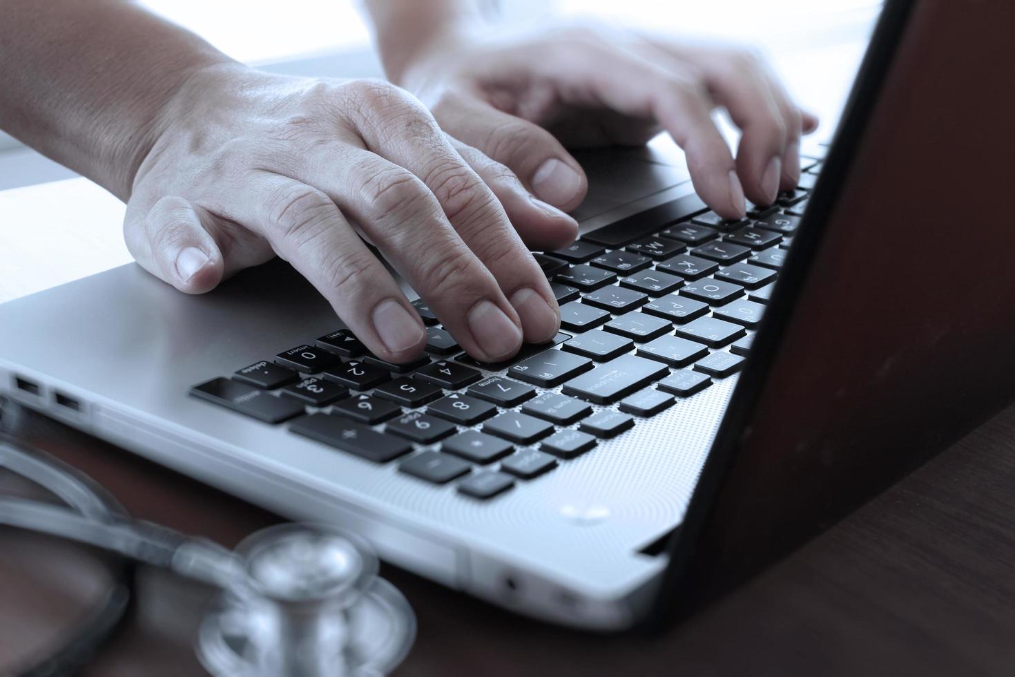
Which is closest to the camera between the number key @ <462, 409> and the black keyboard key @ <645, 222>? the number key
